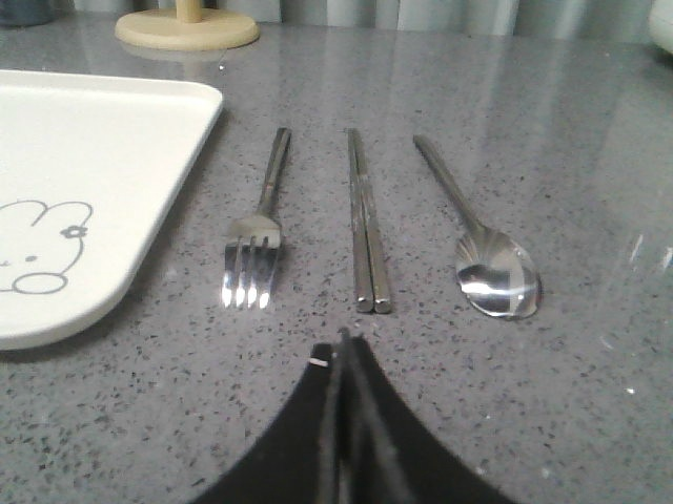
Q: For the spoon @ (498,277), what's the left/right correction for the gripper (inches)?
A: right: 3
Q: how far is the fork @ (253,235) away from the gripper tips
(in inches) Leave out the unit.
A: 5
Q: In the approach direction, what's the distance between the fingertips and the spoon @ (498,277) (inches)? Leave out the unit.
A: 5
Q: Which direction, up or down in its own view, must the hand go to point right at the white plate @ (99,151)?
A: up
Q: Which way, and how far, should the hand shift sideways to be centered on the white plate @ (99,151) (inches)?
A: left: 6
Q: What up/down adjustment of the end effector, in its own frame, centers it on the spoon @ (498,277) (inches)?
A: down: 1
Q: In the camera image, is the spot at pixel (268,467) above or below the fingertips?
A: below
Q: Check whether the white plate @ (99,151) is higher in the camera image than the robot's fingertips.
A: yes
